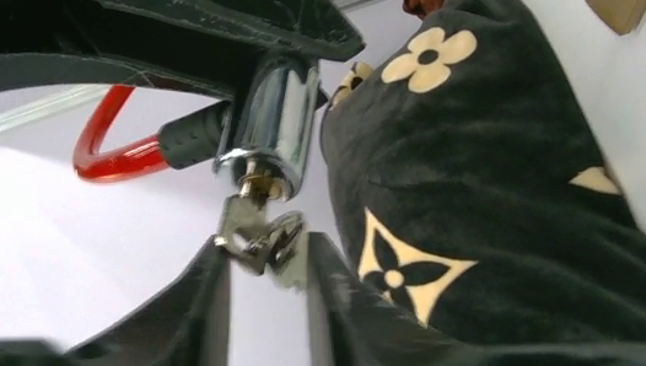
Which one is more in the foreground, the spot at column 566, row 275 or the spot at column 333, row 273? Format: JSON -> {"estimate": "spot at column 333, row 273"}
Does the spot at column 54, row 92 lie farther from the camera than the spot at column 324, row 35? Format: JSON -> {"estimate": true}
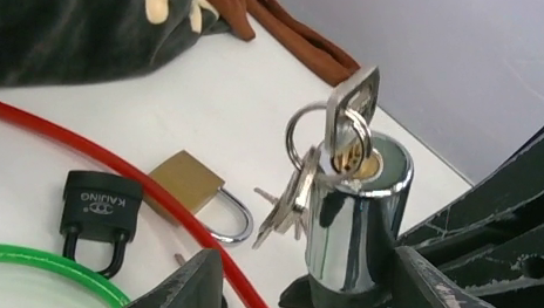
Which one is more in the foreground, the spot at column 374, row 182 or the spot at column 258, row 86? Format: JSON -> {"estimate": "spot at column 374, row 182"}
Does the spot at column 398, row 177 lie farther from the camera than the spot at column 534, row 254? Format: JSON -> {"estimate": false}
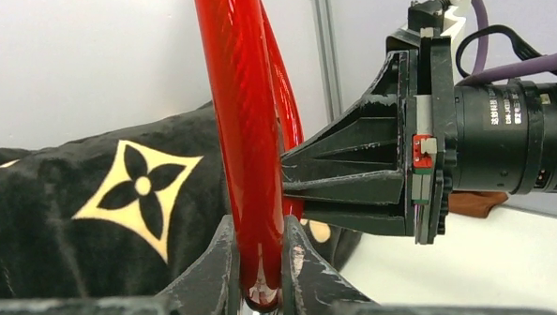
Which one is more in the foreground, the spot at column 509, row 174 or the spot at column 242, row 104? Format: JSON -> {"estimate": "spot at column 242, row 104"}
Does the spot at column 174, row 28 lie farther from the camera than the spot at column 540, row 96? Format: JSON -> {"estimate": true}
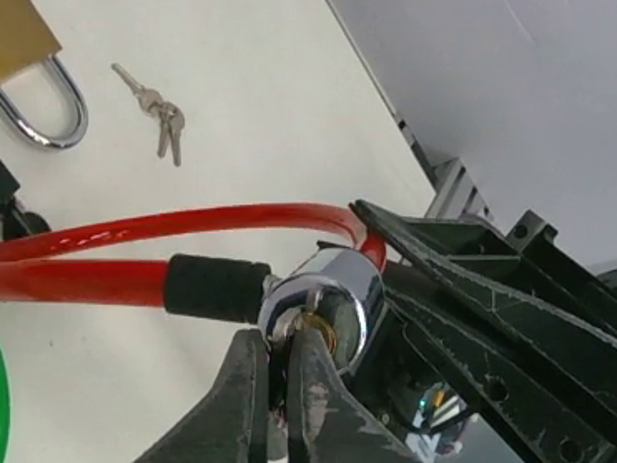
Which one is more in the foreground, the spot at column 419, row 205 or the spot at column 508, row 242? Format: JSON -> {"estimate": "spot at column 508, row 242"}
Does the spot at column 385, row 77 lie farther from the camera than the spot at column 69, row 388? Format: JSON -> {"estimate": true}
